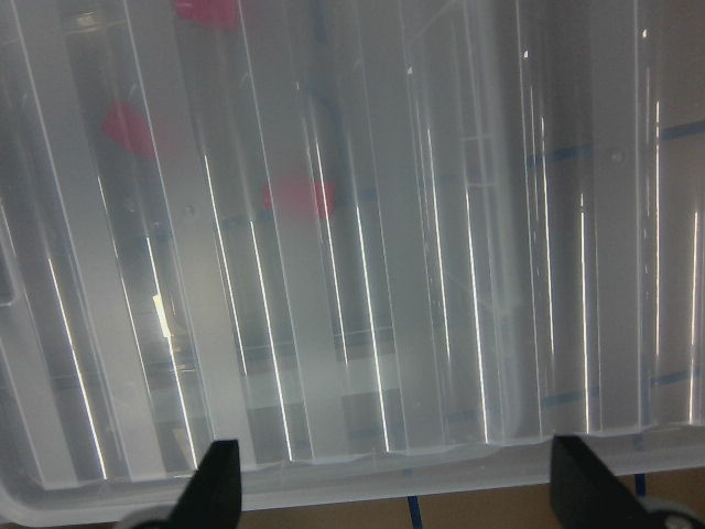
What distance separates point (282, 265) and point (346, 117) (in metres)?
0.09

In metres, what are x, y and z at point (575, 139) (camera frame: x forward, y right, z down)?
(0.284, 0.121, -0.068)

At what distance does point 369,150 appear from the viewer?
11.35 inches

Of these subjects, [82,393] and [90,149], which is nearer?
[90,149]

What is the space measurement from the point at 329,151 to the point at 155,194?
10.4cm

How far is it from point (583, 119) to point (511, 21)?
6.6 centimetres

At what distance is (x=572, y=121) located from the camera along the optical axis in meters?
0.28

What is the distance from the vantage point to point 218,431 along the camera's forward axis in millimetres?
326

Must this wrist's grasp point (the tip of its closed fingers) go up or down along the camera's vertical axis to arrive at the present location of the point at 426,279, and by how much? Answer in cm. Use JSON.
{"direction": "up", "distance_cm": 4.9}

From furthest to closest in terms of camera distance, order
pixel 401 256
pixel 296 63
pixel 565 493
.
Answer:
pixel 401 256 → pixel 296 63 → pixel 565 493

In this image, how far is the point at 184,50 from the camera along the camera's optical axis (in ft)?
0.91

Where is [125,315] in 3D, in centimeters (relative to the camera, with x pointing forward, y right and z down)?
(31.2, -14.3, 3.3)

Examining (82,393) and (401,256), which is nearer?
(401,256)

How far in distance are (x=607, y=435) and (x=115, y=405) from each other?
0.31m

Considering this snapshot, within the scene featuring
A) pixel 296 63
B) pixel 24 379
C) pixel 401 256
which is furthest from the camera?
pixel 24 379

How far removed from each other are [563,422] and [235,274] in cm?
22.4

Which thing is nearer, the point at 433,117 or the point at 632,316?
the point at 433,117

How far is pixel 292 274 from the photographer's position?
0.999 feet

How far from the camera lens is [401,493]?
0.32m

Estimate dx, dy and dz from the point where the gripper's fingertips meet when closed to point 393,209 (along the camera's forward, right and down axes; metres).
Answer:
(0.136, 0.009, -0.090)

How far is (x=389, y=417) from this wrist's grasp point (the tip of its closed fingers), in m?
0.17

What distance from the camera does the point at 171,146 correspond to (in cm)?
28.8

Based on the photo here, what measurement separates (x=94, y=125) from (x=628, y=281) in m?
0.32

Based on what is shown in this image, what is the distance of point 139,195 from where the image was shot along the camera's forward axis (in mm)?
295

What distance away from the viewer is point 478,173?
0.953ft

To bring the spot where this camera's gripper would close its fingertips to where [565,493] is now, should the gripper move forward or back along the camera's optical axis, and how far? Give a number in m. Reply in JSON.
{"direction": "back", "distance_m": 0.024}

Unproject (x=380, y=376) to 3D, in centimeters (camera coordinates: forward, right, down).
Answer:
(31.8, 1.3, 7.2)
